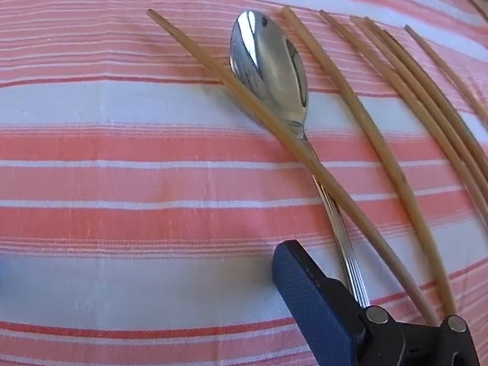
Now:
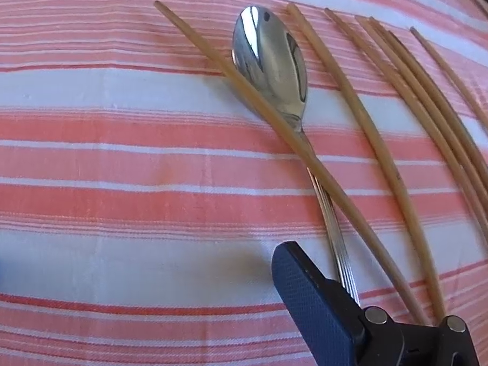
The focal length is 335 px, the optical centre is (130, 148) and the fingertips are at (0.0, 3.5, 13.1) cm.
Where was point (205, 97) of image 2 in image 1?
[204, 108]
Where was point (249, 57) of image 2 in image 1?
[248, 64]
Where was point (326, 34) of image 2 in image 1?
[322, 36]
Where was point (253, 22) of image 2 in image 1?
[250, 29]
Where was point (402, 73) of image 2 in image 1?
[400, 73]
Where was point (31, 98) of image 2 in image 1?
[26, 115]
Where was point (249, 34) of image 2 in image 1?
[247, 41]
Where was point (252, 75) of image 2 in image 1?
[252, 84]
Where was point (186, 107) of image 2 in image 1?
[184, 119]
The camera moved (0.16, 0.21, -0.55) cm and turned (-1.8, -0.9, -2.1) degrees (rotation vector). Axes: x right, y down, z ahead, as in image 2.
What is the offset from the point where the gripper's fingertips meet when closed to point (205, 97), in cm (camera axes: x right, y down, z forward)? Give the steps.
Same point in image 1: (204, 108)
Lens distortion: small
With the camera's turn undone = (204, 108) rotated by (1.8, 0.9, 2.1) degrees = (211, 100)
Disparity in x = 211 - 205 = 6 px, too small to triangulate
Depth by eye: about 15.0 cm
Right of the camera: about 3.5 cm
Down from the camera: about -2.4 cm
From the fingertips = (right, down, depth) - fingertips = (3.5, -2.4, 15.0) - (0.0, 3.5, 13.1) = (3.5, -5.9, 1.9) cm
Between the fingers? no
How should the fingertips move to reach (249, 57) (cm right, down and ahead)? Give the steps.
Same point in image 1: (248, 64)
Lens distortion: too large to triangulate
Depth by eye: about 14.5 cm
Right of the camera: about 5.6 cm
Down from the camera: about -4.3 cm
From the fingertips = (right, down, depth) - fingertips = (5.6, -4.3, 14.5) - (0.0, 3.5, 13.1) = (5.6, -7.8, 1.4) cm
Between the fingers? no
